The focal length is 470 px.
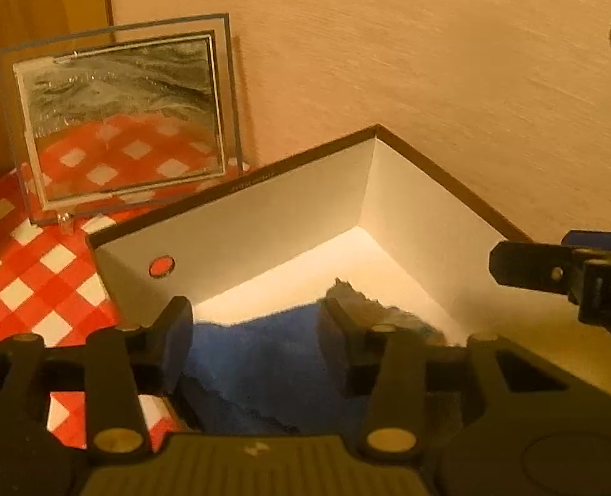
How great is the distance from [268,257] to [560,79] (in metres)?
0.271

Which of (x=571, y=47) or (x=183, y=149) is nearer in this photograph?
(x=571, y=47)

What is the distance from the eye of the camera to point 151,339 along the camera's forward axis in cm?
10.7

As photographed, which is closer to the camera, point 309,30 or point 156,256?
point 156,256

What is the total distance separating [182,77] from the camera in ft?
1.271

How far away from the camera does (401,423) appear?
0.070m

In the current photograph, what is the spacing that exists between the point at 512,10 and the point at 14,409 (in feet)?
1.128

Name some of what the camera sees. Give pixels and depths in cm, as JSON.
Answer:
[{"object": "white box", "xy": [419, 209], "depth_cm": 36.9}, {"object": "blue cloth", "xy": [269, 372], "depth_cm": 27.8}]

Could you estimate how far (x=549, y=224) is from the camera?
1.173ft

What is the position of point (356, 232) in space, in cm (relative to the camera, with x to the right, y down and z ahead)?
(4.9, -1.4, 44.2)

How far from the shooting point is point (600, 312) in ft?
0.465

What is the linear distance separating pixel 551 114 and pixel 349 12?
0.590 ft

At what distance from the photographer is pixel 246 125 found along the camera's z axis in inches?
19.07

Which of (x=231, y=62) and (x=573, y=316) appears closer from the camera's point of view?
(x=573, y=316)

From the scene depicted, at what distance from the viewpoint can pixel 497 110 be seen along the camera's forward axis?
328 millimetres

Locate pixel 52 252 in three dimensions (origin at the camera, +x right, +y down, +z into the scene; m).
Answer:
(-0.233, 0.009, 0.389)

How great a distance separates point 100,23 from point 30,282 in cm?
32.7

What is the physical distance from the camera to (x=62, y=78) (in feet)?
1.137
